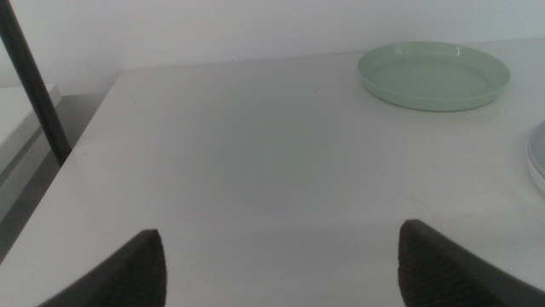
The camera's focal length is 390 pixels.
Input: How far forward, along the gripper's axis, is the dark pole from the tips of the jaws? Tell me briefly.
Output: Approximately 26.5 centimetres.
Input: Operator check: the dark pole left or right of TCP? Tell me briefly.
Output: left
